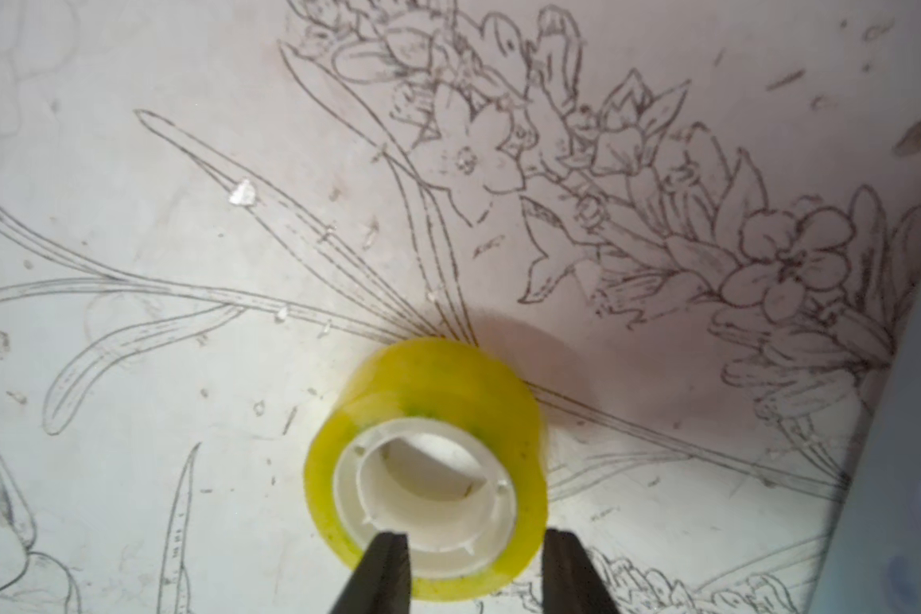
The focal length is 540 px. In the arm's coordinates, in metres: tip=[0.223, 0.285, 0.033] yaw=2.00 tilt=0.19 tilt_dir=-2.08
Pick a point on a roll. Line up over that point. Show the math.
Roll: pixel (426, 456)
Where the gripper would land: (484, 513)
Gap right in the picture ≈ -0.014 m
Gap up in the picture ≈ 0.001 m
Picture right, in the arm's axes = (cos(yaw), sin(yaw)) = (cos(2.00), sin(2.00)) = (-0.416, 0.909)
Picture up, in the arm's axes = (-sin(yaw), cos(yaw)) = (-0.909, -0.416)
Move = gap right × picture right + gap up × picture up = -0.014 × (-0.416, 0.909) + 0.001 × (-0.909, -0.416) = (0.005, -0.013) m
Target = tip + move = (0.223, 0.285) + (0.005, -0.013) = (0.228, 0.272) m
Length of the move = √(0.005² + (-0.013)²) = 0.014 m
Already lined up (within 0.02 m)? 0.014 < 0.02, so yes
